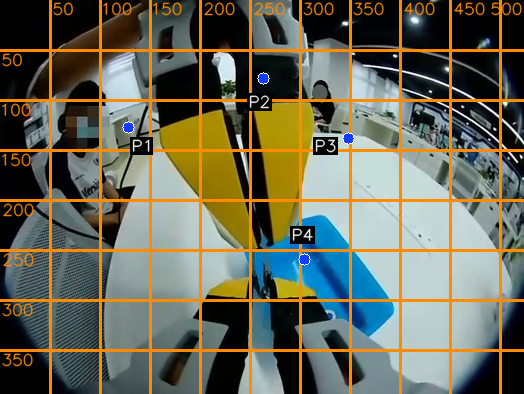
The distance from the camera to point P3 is 2.7 ft.
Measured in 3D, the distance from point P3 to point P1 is 13.5 ft.
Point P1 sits 8.8 ft from the camera.
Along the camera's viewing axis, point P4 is 0.8 ft out.
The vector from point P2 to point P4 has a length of 0.7 ft.
